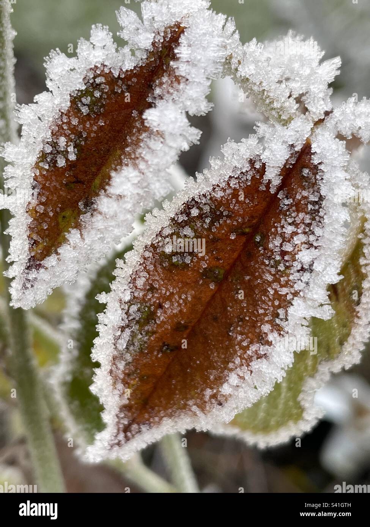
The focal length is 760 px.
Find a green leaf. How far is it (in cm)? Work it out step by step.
Pixel: (310, 364)
Edge pixels: (260, 444), (368, 228)
Size in the image = sqrt((368 - 260)**2 + (444 - 228)**2) = 241 px
Real size ~ 3.3 cm
Distance = focal length * real size / size in the image = 760 * 3.3 / 241 = 10.4 cm
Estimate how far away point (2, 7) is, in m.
0.093
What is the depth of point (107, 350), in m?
0.093
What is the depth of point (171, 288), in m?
0.091
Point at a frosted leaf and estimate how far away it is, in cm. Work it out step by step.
Pixel: (222, 289)
Edge pixels: (101, 458), (330, 128)
Size in the image = sqrt((330 - 101)**2 + (458 - 128)**2) = 402 px
Real size ~ 4.8 cm
Distance = focal length * real size / size in the image = 760 * 4.8 / 402 = 9.1 cm
